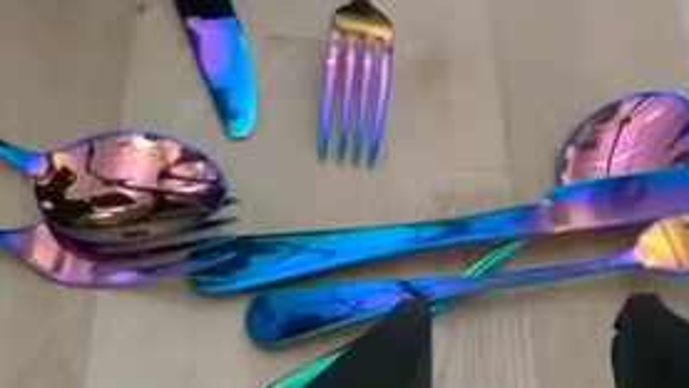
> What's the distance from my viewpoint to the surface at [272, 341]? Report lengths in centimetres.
25.1cm
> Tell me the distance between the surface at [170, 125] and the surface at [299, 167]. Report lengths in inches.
1.8in
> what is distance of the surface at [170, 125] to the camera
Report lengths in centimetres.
28.9cm
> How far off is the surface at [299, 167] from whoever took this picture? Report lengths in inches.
11.3in
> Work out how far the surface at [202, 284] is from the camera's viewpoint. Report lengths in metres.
0.258m
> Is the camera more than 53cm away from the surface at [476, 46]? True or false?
false
